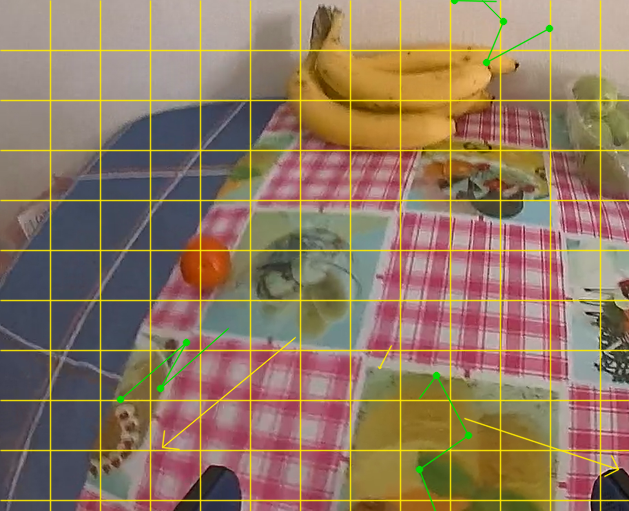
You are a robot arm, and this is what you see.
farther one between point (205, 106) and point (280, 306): point (205, 106)
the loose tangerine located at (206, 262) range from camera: 28.9 centimetres
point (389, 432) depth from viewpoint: 20.7 centimetres
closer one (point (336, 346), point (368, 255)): point (336, 346)
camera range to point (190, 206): 38.7 centimetres
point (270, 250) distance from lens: 31.8 centimetres
